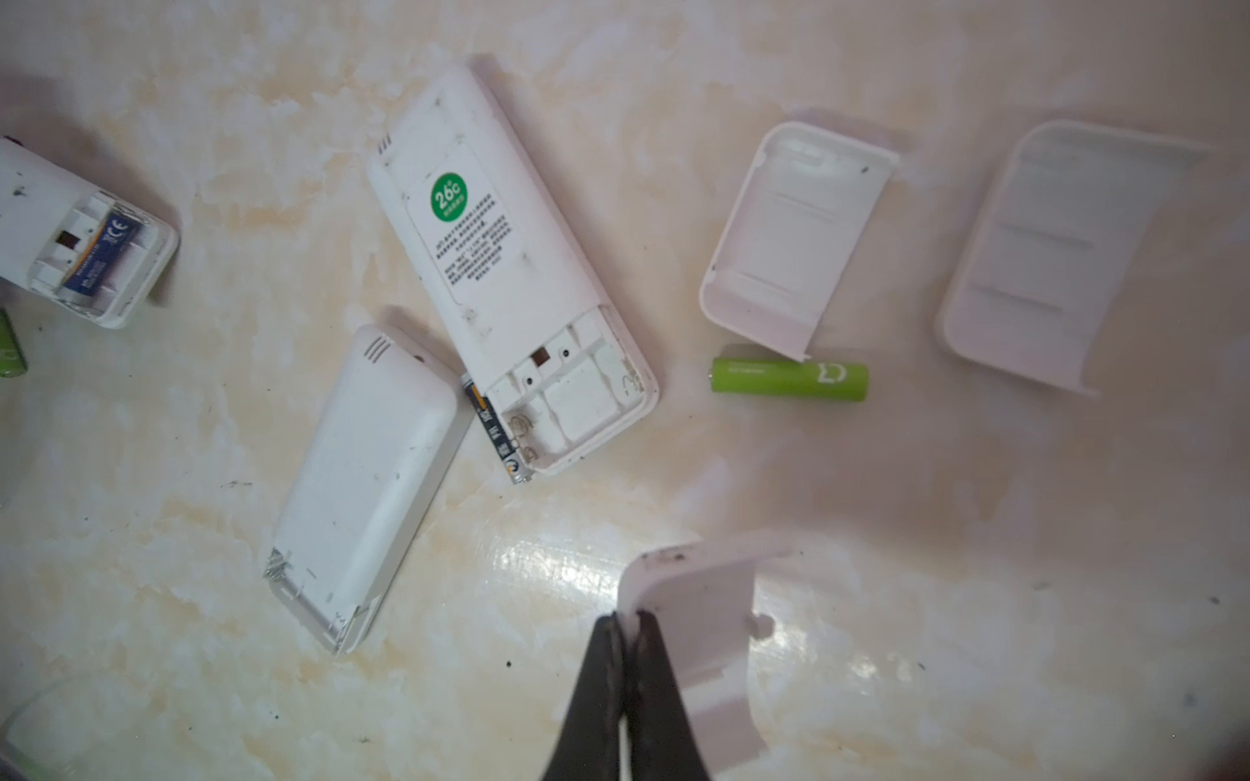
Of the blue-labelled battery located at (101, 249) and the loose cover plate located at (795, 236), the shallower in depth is the loose cover plate.
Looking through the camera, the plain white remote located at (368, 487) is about 167 mm away.
